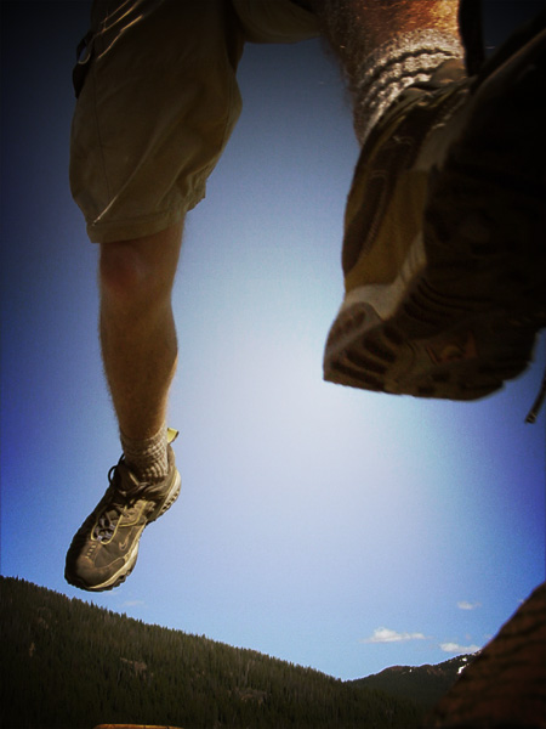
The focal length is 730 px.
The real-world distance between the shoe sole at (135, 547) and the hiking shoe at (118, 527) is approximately 4 cm.
